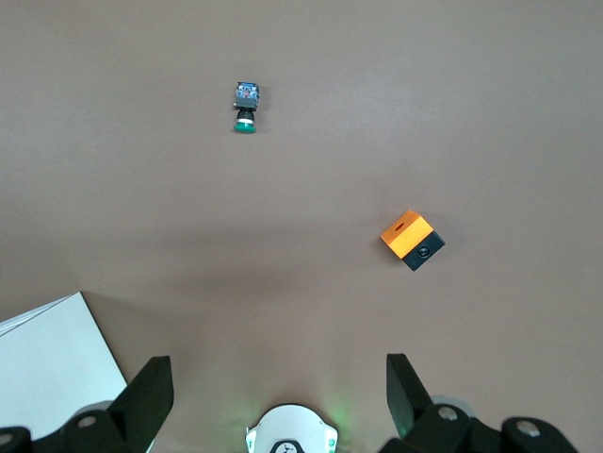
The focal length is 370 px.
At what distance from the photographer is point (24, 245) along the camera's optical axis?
695 millimetres

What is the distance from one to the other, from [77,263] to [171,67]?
41.0 cm

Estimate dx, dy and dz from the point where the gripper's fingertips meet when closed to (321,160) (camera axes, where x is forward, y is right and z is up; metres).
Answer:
(0.490, 0.043, 0.180)

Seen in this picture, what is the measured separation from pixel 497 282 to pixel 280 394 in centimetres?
48.5

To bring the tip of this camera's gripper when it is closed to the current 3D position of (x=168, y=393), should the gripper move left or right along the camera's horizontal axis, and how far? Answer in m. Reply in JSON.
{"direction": "left", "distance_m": 0.045}

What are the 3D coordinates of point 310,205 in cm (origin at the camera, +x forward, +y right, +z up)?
(67.0, 1.2, 4.2)

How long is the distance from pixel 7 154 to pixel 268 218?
0.494m

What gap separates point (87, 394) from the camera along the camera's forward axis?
626 mm

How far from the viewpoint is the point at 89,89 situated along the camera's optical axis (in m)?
0.639

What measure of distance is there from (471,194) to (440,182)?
0.062 meters

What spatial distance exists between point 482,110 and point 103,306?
2.620ft

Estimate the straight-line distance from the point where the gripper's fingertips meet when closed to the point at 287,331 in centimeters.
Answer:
57.3

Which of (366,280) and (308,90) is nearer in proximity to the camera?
(308,90)

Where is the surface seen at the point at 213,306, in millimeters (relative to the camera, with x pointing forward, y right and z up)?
(711, -176, -153)

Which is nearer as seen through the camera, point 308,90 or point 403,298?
point 308,90

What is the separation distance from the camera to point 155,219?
0.681m

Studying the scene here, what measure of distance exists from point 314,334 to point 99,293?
1.408 feet

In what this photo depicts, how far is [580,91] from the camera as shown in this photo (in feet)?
2.039

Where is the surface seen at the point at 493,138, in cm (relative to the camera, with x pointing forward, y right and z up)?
(64.0, 33.5, 15.8)

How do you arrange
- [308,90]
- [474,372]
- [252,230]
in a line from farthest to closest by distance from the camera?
[474,372] > [252,230] > [308,90]

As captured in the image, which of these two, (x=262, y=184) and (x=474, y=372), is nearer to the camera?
(x=262, y=184)

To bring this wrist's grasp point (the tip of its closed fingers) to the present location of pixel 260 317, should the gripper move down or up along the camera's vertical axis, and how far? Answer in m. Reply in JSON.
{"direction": "down", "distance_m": 0.115}

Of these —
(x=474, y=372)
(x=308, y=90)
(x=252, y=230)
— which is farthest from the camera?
(x=474, y=372)

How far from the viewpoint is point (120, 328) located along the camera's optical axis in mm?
723

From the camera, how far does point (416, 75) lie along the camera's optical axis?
0.623 meters

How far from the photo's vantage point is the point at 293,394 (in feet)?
2.445

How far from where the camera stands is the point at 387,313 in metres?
0.707
